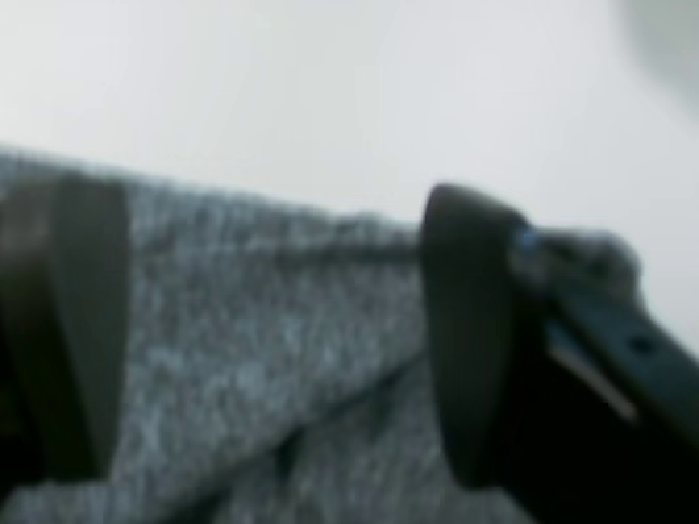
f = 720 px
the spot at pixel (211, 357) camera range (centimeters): 15.2
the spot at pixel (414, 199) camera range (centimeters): 20.1
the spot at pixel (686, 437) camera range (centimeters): 6.6
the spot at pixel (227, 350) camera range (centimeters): 15.2
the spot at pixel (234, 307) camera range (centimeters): 15.4
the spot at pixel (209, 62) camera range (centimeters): 19.8
